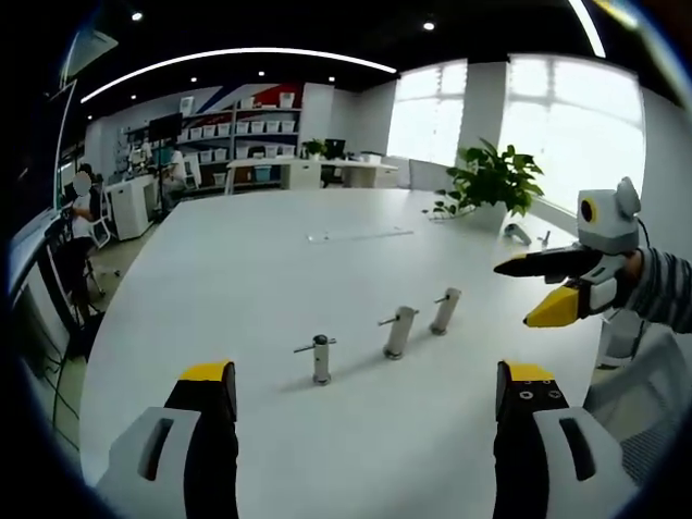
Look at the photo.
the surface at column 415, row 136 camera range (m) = 3.5
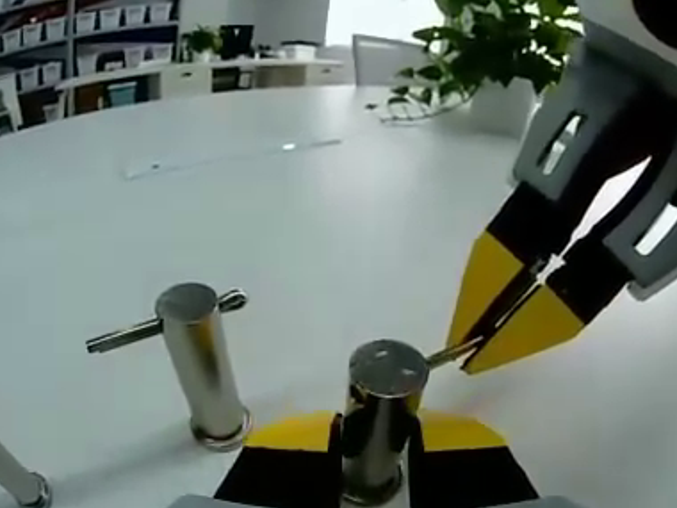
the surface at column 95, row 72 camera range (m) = 3.5
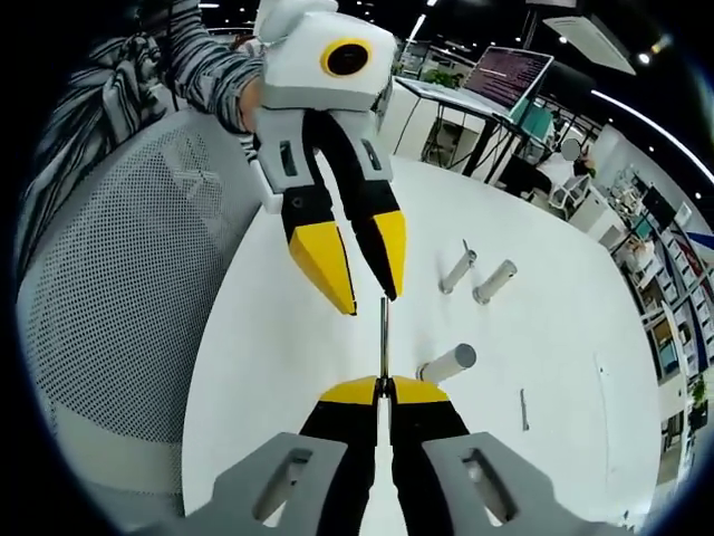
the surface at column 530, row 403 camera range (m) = 0.2
